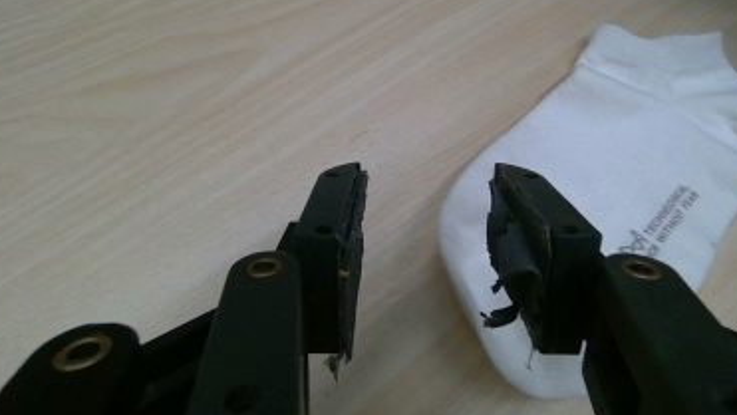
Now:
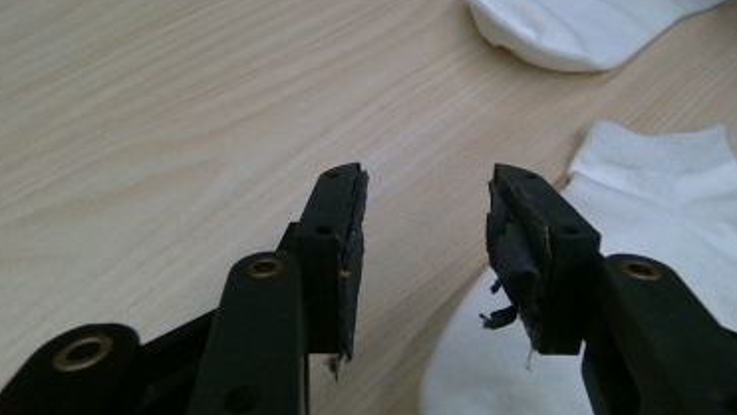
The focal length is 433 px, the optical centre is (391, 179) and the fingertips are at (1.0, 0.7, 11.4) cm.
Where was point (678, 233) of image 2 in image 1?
[673, 119]
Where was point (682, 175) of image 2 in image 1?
[679, 74]
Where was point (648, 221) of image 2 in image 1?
[646, 108]
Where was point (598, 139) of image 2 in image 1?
[603, 41]
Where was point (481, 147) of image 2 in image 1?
[492, 49]
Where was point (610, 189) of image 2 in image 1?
[612, 79]
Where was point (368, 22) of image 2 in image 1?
out of view
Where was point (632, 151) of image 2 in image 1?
[634, 52]
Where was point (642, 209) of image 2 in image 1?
[641, 98]
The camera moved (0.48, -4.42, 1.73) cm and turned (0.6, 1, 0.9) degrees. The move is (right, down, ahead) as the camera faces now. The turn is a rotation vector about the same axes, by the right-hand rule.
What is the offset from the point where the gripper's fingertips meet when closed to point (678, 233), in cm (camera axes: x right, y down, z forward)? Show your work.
In image 1: (673, 119)
Lens distortion: small
Without the rotation = (673, 119) rotated by (-0.6, -1, -0.9) degrees = (661, 120)
Parallax in y = 120 - 233 = -113 px
Pixels from centre = 120 - 179 = -59 px
Depth = (focal length * move down - pixels from centre * move ahead) / parallax = (433 * (-4.42) - (-59) * 1.73) / (-113) = (-1913.86 - (-102.07)) / (-113) = -1811.79 / (-113) = 16.0 cm
Right of the camera = (x - centre x) * depth / focal length = (678 - 391) * 16.0 / 433 = 10.6 cm
Down from the camera = (y - centre y) * depth / focal length = (233 - 179) * 16.0 / 433 = 2.0 cm
From the fingertips = (right, down, depth) - fingertips = (10.6, 2.0, 16.0) - (1.0, 0.7, 11.4) = (9.6, 1.3, 4.6) cm
If I closed now, would that point be between the fingertips? no
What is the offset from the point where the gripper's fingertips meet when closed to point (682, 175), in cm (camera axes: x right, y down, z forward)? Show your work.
In image 1: (679, 74)
Lens distortion: small
Without the rotation = (679, 74) rotated by (-0.6, -1, -0.9) degrees = (666, 76)
Parallax in y = 76 - 175 = -99 px
Pixels from centre = 76 - 179 = -103 px
Depth = (focal length * move down - pixels from centre * move ahead) / parallax = (433 * (-4.42) - (-103) * 1.73) / (-99) = (-1913.86 - (-178.19)) / (-99) = -1735.67 / (-99) = 17.5 cm
Right of the camera ≈ 11.9 cm
Down from the camera ≈ -0.1 cm
From the fingertips = (right, down, depth) - fingertips = (11.9, -0.1, 17.5) - (1.0, 0.7, 11.4) = (10.9, -0.8, 6.1) cm
If I closed now, would that point be between the fingertips? no
